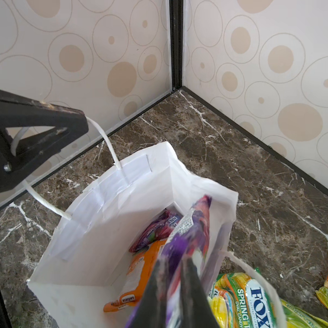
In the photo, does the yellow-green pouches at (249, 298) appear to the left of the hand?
no

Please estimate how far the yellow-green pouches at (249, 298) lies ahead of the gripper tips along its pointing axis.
13.4 cm

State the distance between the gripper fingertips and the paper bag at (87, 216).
16.7 cm

